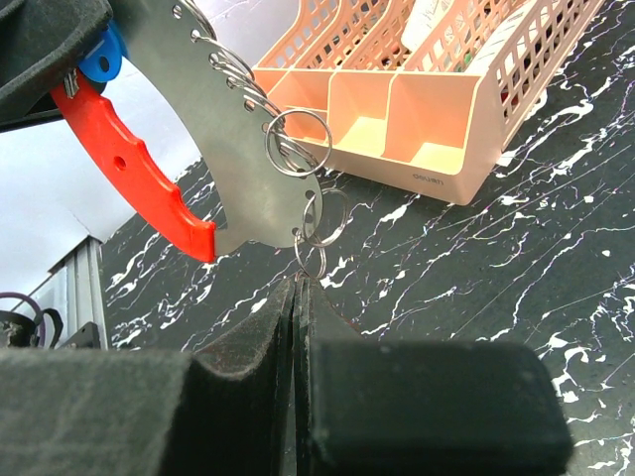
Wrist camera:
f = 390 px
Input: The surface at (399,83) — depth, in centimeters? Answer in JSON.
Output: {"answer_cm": 35.0}
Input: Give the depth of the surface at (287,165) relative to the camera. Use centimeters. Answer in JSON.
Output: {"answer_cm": 14.0}
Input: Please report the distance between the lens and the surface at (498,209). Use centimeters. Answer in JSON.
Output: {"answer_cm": 32.5}
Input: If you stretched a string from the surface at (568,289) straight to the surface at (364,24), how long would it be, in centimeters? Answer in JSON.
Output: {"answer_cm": 42.0}
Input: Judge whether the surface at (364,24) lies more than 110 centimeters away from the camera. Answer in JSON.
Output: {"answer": false}
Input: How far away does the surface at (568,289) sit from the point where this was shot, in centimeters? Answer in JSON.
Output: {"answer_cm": 26.6}
